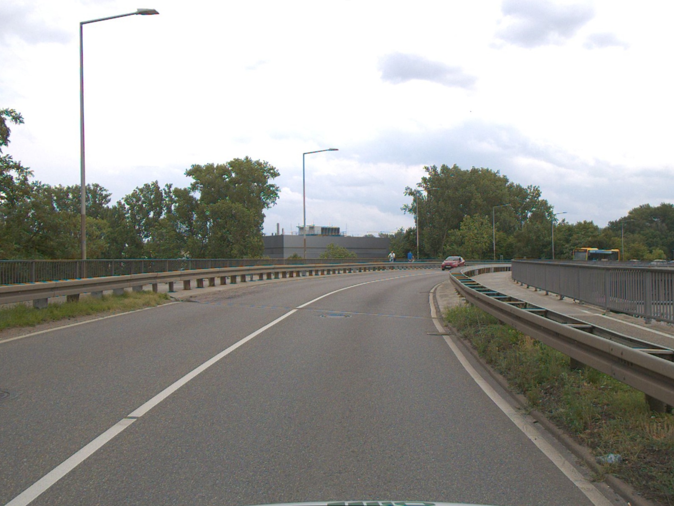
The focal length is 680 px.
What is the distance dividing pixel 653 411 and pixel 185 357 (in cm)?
636

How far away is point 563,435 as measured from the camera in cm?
577

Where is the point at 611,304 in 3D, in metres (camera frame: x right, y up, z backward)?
(6.02, -1.08, -14.88)

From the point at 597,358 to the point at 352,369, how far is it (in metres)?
3.54

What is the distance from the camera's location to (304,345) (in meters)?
11.3

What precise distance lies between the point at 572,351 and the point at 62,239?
18.7 metres

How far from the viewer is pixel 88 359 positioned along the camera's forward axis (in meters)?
9.48

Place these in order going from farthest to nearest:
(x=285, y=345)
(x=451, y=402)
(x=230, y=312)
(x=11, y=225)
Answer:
(x=11, y=225) > (x=230, y=312) > (x=285, y=345) > (x=451, y=402)

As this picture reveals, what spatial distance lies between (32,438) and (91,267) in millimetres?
19210

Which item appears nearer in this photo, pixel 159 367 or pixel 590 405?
pixel 590 405

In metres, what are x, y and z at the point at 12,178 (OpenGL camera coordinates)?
(-9.84, 2.16, -20.75)

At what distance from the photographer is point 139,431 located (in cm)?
583

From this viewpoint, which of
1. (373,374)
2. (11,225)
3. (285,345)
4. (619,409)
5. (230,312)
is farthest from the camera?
(11,225)

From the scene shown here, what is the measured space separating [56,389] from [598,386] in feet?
19.0

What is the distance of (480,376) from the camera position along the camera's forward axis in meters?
8.72

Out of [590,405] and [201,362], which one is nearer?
[590,405]

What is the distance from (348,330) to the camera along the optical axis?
1338cm

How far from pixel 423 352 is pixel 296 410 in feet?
14.3

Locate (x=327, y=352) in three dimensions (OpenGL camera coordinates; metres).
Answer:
(-0.15, -1.46, -10.46)

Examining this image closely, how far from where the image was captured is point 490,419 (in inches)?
261

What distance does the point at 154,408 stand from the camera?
6633mm

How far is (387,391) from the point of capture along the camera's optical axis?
25.3 ft

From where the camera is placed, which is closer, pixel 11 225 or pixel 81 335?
pixel 81 335
